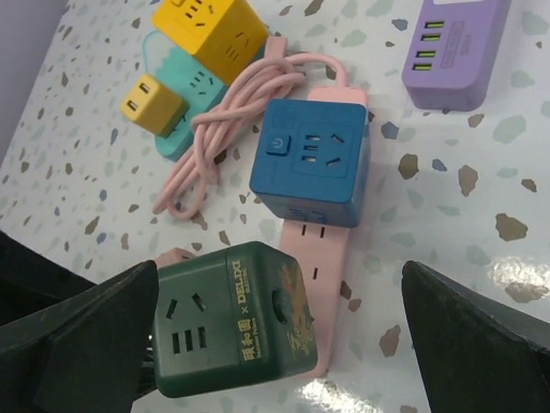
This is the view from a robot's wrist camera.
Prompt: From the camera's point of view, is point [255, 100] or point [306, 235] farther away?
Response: Point [255, 100]

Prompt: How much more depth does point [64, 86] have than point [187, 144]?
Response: 210 millimetres

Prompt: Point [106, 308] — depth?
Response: 107 millimetres

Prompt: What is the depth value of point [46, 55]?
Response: 710 millimetres

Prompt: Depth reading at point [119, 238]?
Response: 440 millimetres

